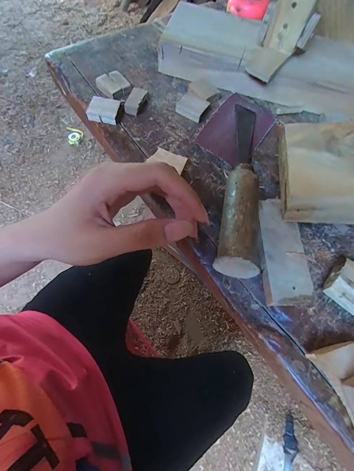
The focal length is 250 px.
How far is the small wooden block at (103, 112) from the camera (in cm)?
29.0
